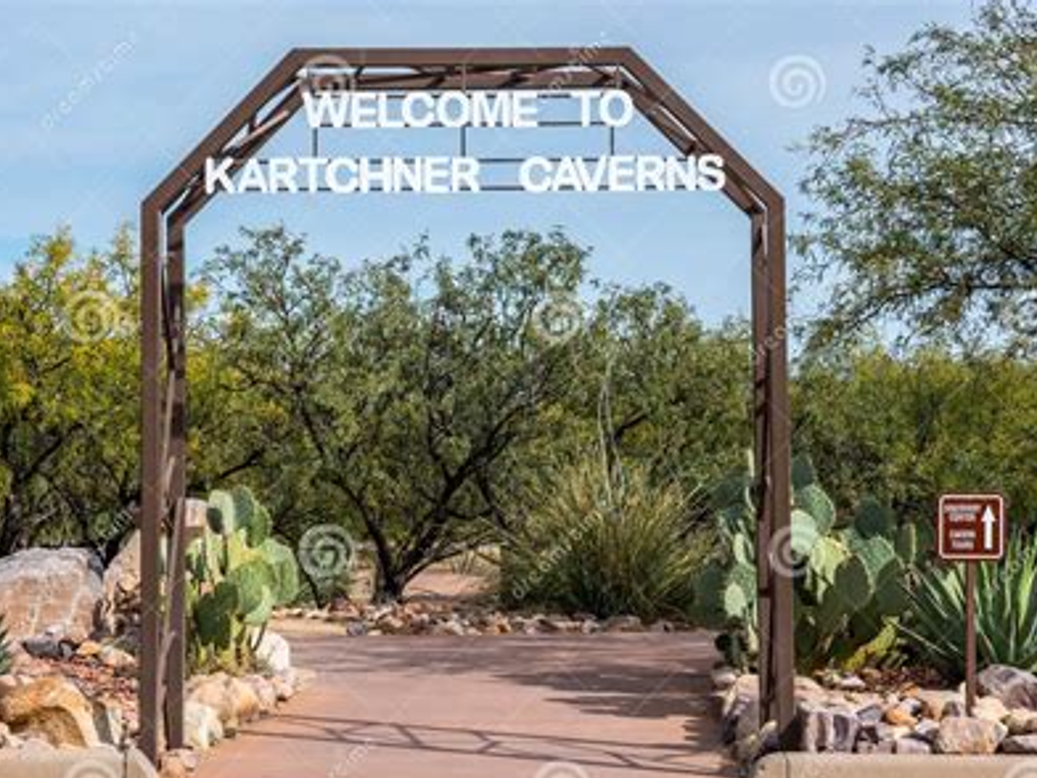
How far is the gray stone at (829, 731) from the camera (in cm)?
987.9
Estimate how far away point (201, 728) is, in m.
11.031
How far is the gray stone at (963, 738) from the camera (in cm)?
989.8
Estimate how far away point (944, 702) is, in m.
10.949
